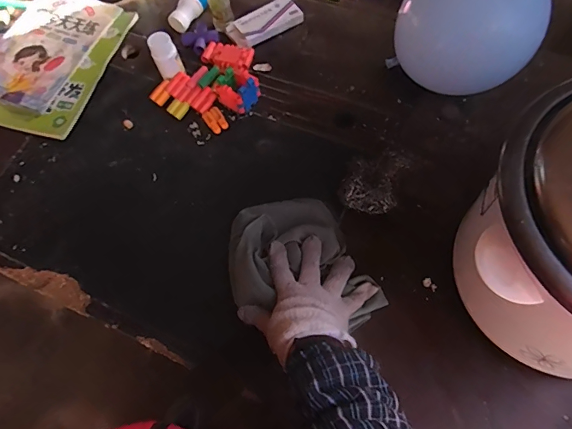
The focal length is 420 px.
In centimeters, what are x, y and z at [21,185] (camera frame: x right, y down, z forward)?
(-41.6, -4.5, 66.8)

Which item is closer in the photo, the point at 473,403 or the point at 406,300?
the point at 473,403

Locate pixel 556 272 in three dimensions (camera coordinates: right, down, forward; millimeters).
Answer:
(215, 46, 321)

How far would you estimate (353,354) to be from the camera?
14.80 inches

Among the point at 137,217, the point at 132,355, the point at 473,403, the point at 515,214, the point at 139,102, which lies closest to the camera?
the point at 515,214

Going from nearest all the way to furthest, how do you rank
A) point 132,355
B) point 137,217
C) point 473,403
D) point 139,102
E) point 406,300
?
point 473,403, point 406,300, point 137,217, point 139,102, point 132,355

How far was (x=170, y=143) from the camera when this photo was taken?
0.683 m

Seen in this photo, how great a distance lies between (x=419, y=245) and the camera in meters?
0.564

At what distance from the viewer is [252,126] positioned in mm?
677

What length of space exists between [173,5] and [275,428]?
2.379 feet

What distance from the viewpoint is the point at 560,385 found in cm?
47.1

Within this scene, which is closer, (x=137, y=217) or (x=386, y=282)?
(x=386, y=282)

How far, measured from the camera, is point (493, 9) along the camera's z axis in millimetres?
544

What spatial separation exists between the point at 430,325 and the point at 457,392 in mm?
83

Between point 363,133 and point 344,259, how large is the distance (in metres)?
0.216

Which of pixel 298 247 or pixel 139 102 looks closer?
pixel 298 247

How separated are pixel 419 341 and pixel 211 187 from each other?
1.245ft

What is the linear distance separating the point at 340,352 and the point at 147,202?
0.415 meters

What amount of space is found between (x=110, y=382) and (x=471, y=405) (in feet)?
3.672

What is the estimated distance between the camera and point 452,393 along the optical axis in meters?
0.488

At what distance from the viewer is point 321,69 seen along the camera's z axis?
0.715 m

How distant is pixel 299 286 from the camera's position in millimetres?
509

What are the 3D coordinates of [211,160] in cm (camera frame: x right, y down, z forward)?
(-11.7, -8.4, 66.7)
